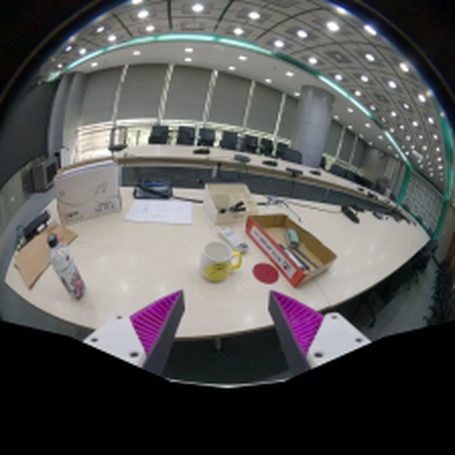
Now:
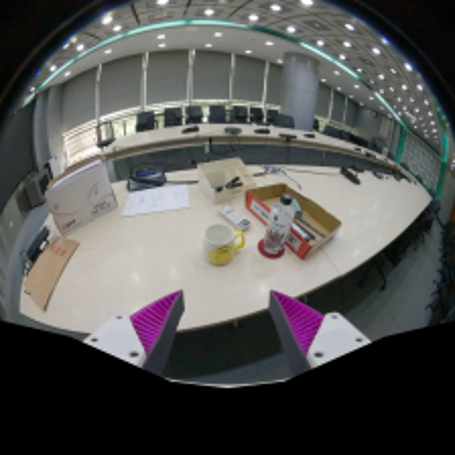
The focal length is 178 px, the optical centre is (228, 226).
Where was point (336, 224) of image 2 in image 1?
[331, 257]
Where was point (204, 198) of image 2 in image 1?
[206, 217]
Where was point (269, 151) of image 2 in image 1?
[274, 184]
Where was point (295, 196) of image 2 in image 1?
[294, 227]
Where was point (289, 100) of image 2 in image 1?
[300, 135]
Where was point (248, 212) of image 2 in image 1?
[247, 237]
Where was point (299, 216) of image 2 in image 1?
[296, 246]
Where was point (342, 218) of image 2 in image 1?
[337, 252]
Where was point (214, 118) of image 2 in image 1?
[225, 144]
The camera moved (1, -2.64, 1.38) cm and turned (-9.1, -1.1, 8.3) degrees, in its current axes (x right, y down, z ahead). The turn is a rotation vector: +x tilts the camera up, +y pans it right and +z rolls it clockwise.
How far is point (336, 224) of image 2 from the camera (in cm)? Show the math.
Match in image 1: (331, 257)
Lens distortion: too large to triangulate
Estimated depth ≈ 59.9 cm
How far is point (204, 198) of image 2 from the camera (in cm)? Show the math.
Match in image 1: (206, 217)
Lens distortion: small
With the camera's turn undone = (206, 217) rotated by (9.1, 1.1, -8.3) degrees = (206, 191)
Parallax in y = 191 - 198 = -7 px, too small to triangulate
Estimated depth ≈ 76.3 cm
